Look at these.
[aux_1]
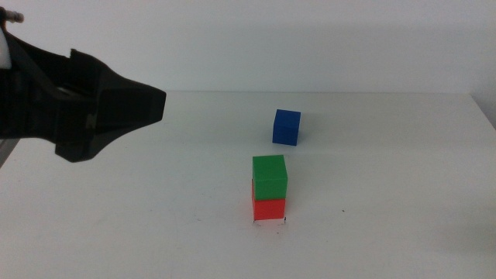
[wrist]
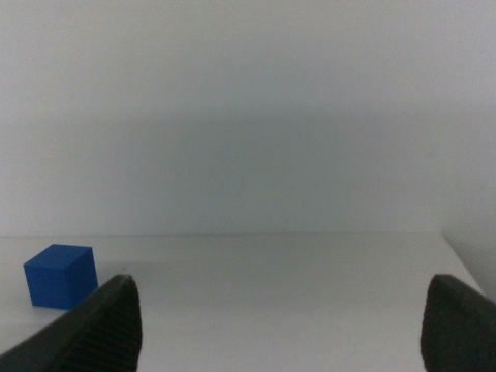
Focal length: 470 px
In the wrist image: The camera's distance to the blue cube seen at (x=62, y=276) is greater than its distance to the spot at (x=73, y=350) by 40.1 cm.
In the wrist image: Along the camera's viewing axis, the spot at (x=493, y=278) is 66.8 cm out.
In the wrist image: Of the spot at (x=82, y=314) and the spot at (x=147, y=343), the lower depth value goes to the spot at (x=82, y=314).
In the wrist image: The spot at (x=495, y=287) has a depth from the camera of 67.2 cm.
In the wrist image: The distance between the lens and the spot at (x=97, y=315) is 9.3 cm.
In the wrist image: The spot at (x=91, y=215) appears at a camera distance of 67.8 cm.
